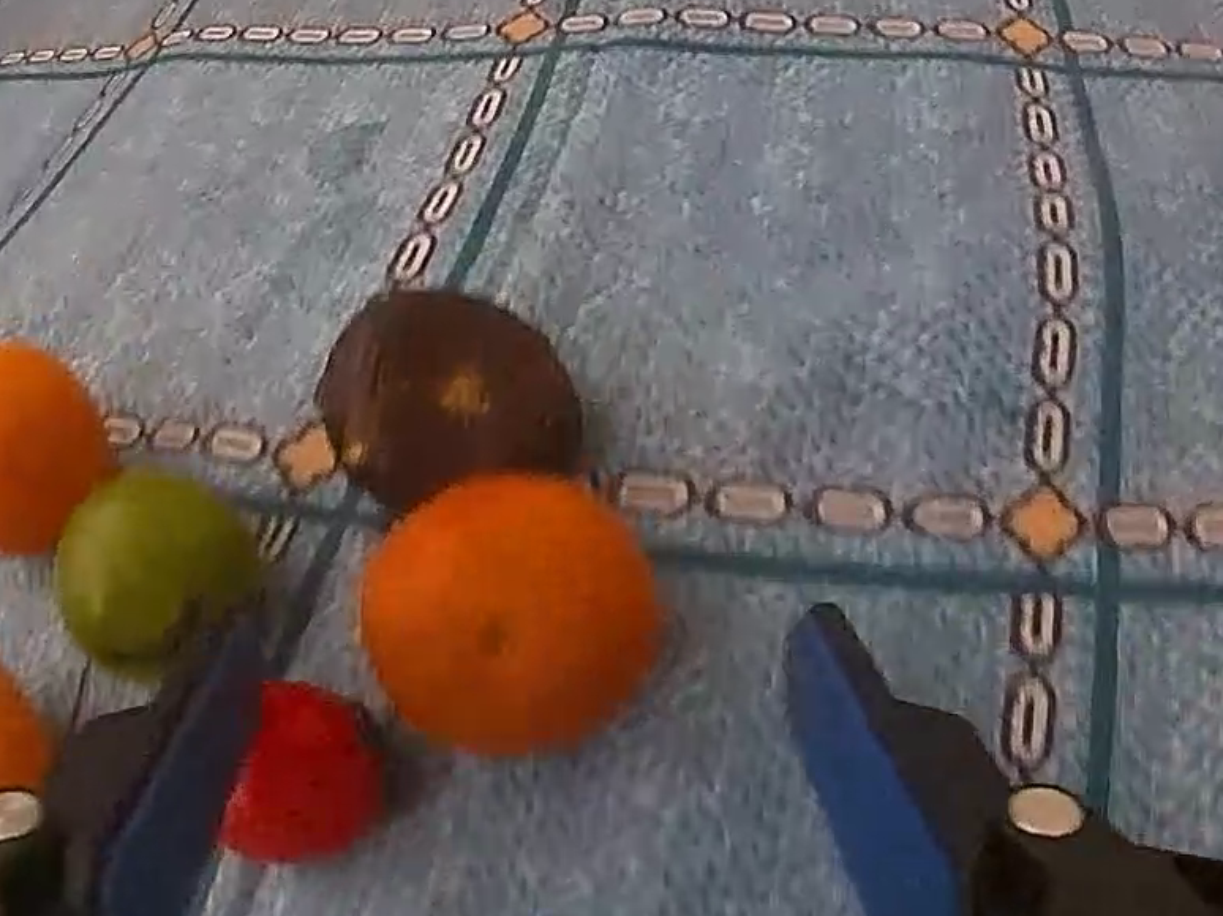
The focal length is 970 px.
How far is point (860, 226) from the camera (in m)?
0.177
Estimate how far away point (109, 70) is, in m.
0.277
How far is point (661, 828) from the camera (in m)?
0.123
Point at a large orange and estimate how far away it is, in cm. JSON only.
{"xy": [506, 599], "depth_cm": 11.7}
